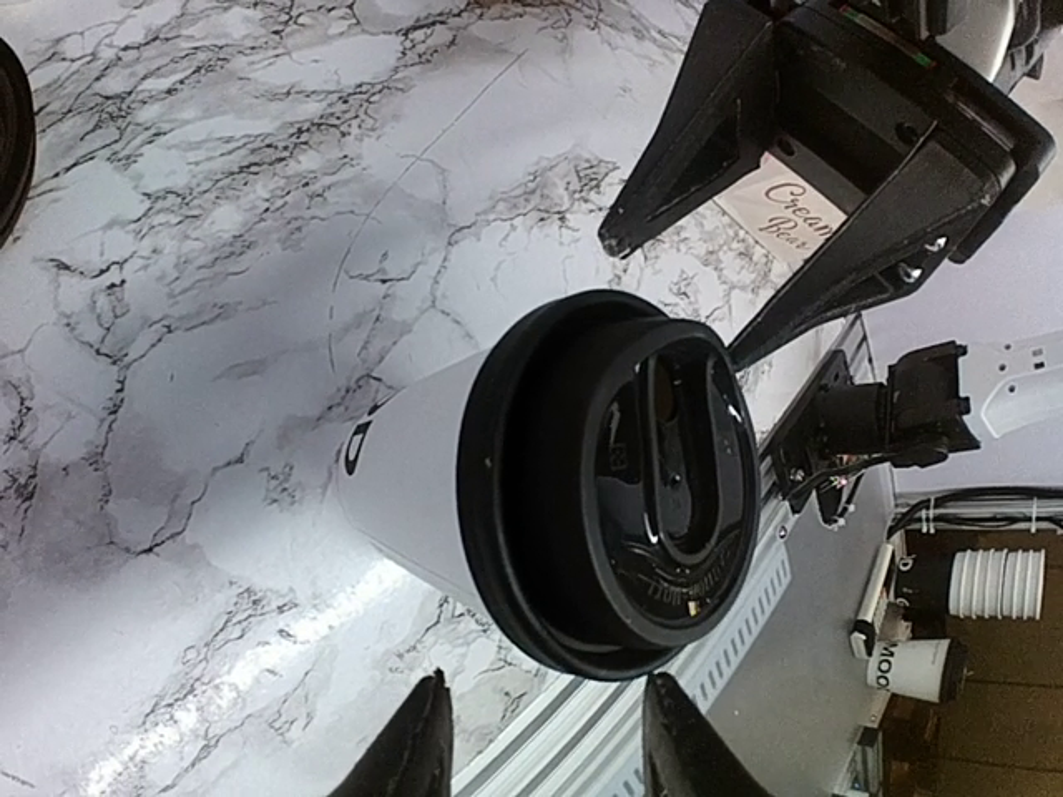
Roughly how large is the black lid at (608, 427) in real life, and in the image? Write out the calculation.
Actual size ≈ 8.0 cm
Edge pixels: (608, 291), (608, 678)
Size in pixels = 678 − 291 = 387 px
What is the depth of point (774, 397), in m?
0.407
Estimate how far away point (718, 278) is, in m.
0.366
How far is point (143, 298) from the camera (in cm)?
15.0
